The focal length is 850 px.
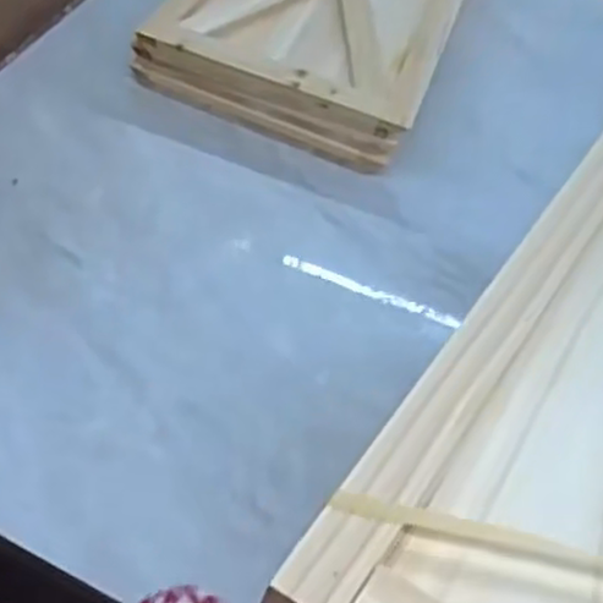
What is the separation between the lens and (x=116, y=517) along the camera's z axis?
0.498m

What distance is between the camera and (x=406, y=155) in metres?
0.725

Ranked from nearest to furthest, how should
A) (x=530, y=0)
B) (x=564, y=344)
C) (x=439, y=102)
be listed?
(x=564, y=344) < (x=439, y=102) < (x=530, y=0)

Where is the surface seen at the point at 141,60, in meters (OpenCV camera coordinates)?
(-0.137, -0.206, 0.729)

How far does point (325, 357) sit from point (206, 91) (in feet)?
0.851

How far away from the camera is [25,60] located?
740 millimetres

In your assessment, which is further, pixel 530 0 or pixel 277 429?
pixel 530 0

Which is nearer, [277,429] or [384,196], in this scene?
[277,429]

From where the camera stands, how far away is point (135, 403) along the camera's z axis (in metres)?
0.551

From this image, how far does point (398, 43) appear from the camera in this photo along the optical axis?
29.29 inches

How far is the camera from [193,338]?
0.592 metres

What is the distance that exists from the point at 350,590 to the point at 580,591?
0.078 meters

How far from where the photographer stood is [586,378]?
334 millimetres

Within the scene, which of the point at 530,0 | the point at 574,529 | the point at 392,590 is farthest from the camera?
the point at 530,0

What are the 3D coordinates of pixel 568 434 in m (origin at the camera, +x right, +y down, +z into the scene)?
(0.096, 0.048, 0.313)

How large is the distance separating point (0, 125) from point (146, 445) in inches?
12.41

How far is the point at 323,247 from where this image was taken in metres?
0.651

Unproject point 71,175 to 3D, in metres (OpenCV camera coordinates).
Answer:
(-0.181, -0.099, 0.666)

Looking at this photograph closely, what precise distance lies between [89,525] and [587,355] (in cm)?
30.0

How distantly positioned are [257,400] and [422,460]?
287 mm

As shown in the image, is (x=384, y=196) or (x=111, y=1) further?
(x=111, y=1)

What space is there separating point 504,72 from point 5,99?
1.497ft

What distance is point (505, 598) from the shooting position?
10.45 inches
